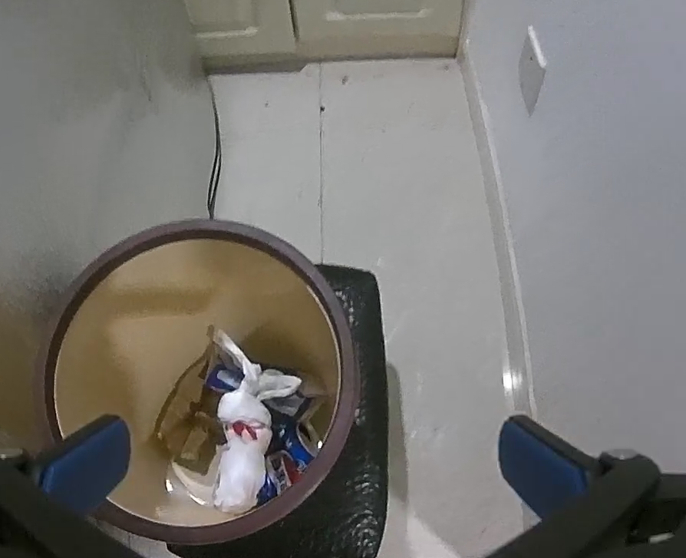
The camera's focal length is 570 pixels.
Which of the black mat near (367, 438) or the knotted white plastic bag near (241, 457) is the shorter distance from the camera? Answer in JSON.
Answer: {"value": "knotted white plastic bag"}
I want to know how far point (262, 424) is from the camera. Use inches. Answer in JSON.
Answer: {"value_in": 21.5}
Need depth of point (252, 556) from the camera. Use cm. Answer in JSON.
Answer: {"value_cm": 60.1}
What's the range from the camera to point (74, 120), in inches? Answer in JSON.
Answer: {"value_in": 21.9}
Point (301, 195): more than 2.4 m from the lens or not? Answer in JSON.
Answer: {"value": false}
